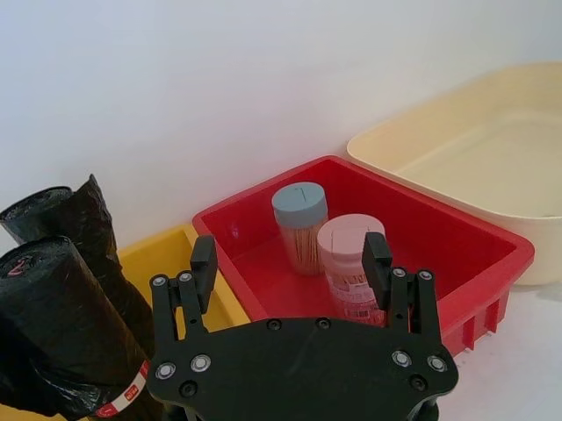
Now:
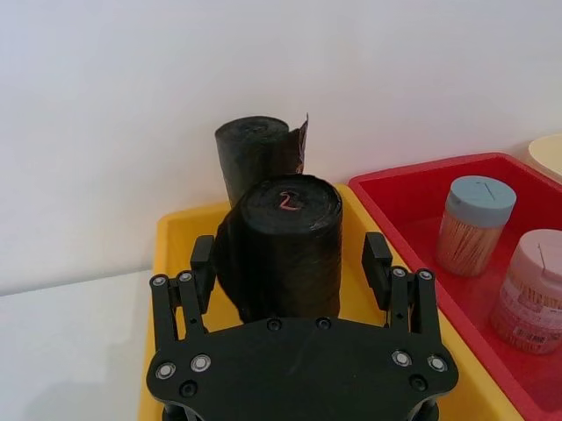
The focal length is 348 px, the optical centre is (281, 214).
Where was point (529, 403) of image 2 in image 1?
hidden
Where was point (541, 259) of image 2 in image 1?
[331, 244]
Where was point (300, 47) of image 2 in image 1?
[95, 113]
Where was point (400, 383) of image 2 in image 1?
on the gripper
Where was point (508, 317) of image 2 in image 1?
[338, 303]
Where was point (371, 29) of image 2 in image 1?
[157, 82]
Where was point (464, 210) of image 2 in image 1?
[284, 217]
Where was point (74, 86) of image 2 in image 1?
out of view
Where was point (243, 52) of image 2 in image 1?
[37, 130]
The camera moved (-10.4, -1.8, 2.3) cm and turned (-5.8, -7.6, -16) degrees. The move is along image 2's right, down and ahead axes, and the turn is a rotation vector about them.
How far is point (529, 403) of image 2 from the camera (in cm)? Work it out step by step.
In image 1: hidden, so can't triangulate
Depth ≈ 16.5 cm
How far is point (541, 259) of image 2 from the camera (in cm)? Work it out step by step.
In image 1: (331, 244)
Lens distortion: small
Without the rotation = (331, 244) rotated by (5.8, 7.6, 16) degrees = (373, 229)
Parallax in x = 373 - 541 = -168 px
Pixels from centre = 373 - 281 = 92 px
Depth = (focal length · move right - pixels from centre · move ahead) / parallax = (348 · (-10.4) - 92 · 2.3) / (-168) = (-3619.2 - 211.6) / (-168) = -3830.8 / (-168) = 22.8 cm
